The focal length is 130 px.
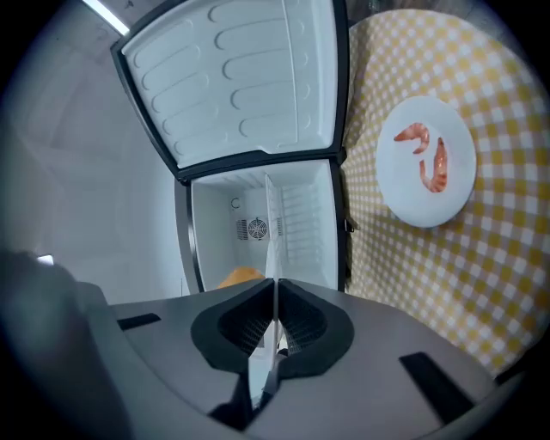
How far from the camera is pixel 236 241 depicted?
573 mm

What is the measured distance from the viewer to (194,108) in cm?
18.9

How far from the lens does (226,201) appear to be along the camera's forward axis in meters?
0.543

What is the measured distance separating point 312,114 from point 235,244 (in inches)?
21.54

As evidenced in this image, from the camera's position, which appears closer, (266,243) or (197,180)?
(197,180)

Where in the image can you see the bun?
(238, 277)

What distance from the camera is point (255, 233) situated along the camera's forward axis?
0.553 meters

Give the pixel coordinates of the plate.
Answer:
(426, 161)

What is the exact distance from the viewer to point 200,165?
0.291m

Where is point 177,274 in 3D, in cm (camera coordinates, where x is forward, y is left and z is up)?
(131.1, 122.5, -70.8)

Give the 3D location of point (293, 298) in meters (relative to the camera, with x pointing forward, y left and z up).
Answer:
(0.078, -0.011, -0.054)

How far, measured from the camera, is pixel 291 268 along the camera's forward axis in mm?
511

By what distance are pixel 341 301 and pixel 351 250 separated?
322 millimetres

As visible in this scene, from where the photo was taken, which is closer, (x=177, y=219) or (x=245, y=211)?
(x=245, y=211)

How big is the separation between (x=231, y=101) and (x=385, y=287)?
451 millimetres

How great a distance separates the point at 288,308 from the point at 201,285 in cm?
41.8

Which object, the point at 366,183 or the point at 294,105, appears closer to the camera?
the point at 294,105

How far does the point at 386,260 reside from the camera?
0.188m

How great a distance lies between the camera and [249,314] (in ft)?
0.223
